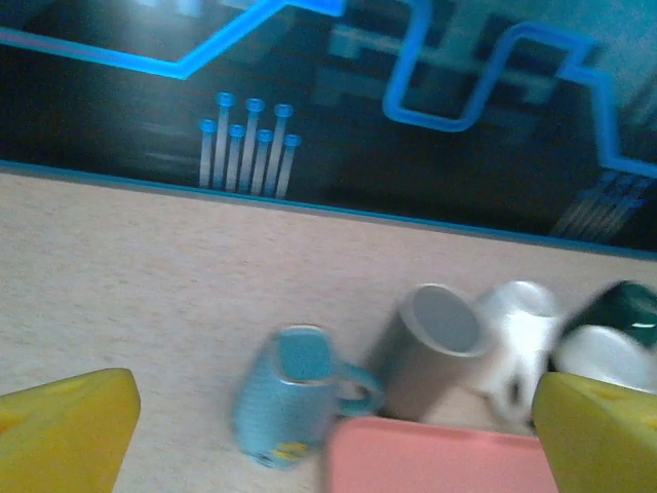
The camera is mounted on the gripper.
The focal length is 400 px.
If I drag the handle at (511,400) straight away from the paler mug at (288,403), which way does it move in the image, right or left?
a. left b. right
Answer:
b. right
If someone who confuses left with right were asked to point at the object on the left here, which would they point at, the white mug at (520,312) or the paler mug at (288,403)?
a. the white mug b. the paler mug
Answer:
a. the white mug
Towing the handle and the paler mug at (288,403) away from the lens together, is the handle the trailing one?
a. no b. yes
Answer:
a. no
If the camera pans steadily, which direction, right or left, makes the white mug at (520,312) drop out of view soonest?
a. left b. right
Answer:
a. left
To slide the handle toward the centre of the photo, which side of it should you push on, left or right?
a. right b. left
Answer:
a. right
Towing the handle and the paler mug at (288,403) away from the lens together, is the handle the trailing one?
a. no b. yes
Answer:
a. no
